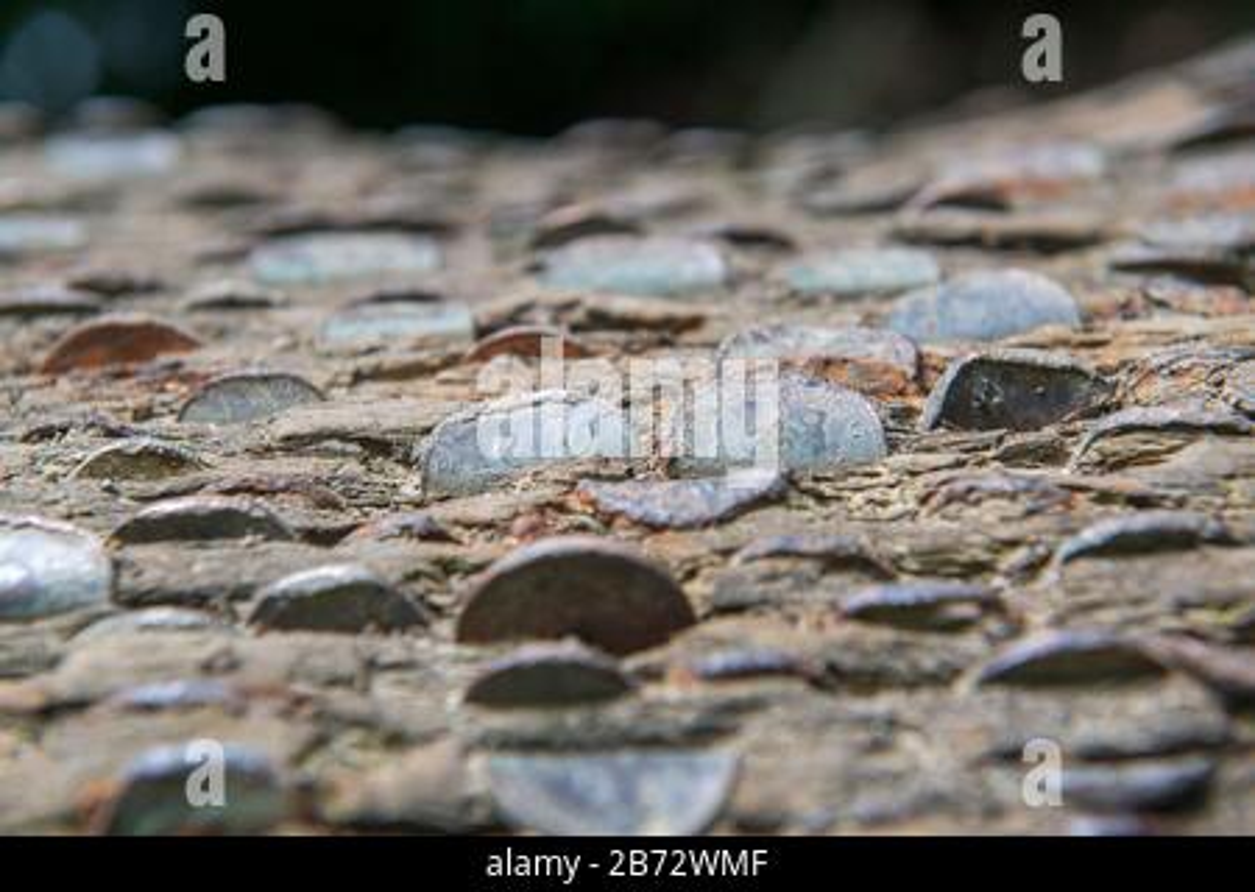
Give me a length estimate for the weathered coin located at (612, 793). (in centimetres)
Answer: 2.3 cm
distance from camera to the weathered coin located at (612, 793)? (in centimetres)
Answer: 30.1 cm
